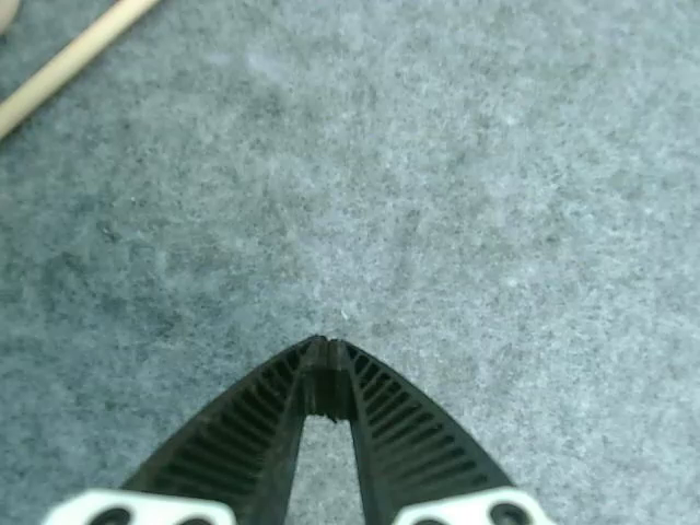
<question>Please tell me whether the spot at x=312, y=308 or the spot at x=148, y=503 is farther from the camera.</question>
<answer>Farther: the spot at x=312, y=308</answer>
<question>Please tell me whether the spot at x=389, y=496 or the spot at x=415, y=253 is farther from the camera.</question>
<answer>Farther: the spot at x=415, y=253</answer>
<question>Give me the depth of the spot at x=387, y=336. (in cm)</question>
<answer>The camera is 13.8 cm from the spot at x=387, y=336.</answer>
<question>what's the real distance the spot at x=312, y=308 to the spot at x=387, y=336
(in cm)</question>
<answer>Straight line: 2.2 cm.</answer>
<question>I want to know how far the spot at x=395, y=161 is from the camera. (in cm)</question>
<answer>That's 14.2 cm.</answer>
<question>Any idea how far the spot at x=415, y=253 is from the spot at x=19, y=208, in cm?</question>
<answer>Best guess: 10.6 cm.</answer>
